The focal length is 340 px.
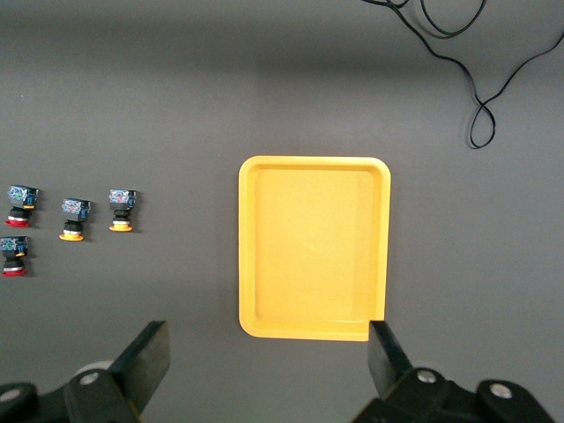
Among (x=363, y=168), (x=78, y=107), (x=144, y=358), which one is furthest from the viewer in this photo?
(x=78, y=107)

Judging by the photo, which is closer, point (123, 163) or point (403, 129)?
point (403, 129)

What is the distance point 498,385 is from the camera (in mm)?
97

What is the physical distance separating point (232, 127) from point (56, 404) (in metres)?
0.571

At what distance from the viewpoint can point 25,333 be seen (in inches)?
27.61

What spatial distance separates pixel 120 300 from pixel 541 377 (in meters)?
0.823

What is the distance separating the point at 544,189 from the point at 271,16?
1.882 ft

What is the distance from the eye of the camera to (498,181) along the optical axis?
0.604 meters

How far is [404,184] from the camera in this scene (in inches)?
24.27

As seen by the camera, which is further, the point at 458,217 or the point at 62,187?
the point at 62,187

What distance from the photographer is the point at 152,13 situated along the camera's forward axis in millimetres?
619

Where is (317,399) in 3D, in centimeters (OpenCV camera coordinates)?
(6.5, 36.9, 66.9)

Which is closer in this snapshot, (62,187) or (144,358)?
(144,358)

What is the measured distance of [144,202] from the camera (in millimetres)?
656

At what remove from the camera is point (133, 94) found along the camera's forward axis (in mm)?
636

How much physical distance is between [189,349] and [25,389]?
631mm

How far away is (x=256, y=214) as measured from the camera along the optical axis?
637mm

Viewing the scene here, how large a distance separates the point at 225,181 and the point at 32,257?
0.430 m

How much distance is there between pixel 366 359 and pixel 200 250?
1.251 feet

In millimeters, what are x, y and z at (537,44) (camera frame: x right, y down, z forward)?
(431, -288, 578)

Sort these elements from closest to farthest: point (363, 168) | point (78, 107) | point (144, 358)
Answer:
point (144, 358) < point (363, 168) < point (78, 107)

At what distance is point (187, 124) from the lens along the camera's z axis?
63.5 centimetres

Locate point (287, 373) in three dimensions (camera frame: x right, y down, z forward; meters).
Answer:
(0.006, 0.316, 0.669)
